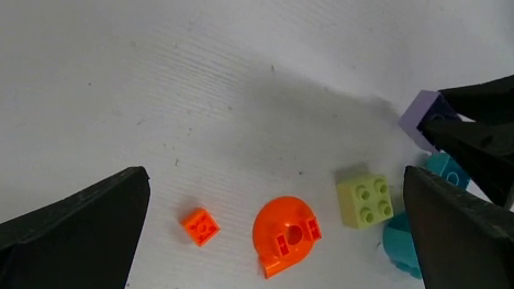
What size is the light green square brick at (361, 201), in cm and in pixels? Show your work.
Physical size ≈ 3.7 cm
Edge pixels: (339, 206), (390, 196)
Apparent size = √((390 − 339)² + (206 − 196)²) = 52 px
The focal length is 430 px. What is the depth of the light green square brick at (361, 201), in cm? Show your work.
Depth = focal length × physical size ÷ apparent size = 430 × 3.7 ÷ 52 = 30.6 cm
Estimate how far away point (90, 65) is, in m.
0.238
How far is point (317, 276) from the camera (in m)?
0.303
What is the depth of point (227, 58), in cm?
27.5
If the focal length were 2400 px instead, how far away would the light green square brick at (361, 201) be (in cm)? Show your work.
Depth = focal length × physical size ÷ apparent size = 2400 × 3.7 ÷ 52 = 170.8 cm
